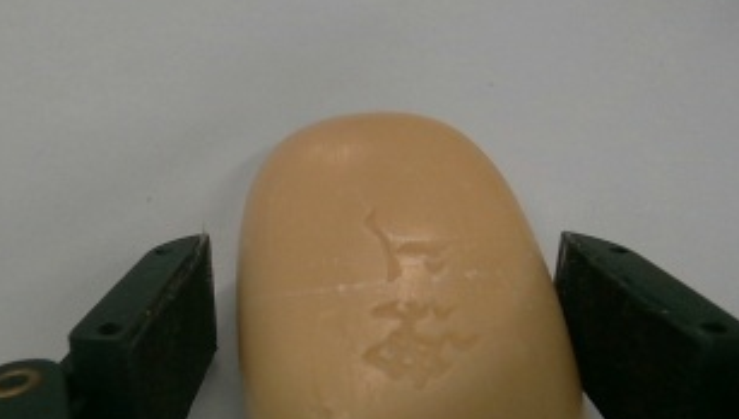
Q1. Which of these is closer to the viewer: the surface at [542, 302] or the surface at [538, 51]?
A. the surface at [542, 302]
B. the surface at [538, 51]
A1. A. the surface at [542, 302]

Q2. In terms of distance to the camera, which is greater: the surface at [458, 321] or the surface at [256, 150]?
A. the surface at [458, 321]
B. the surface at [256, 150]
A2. B. the surface at [256, 150]

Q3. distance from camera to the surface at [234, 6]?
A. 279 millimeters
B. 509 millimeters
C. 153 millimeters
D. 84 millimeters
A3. C. 153 millimeters

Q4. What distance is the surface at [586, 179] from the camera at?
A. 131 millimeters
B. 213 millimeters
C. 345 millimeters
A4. A. 131 millimeters

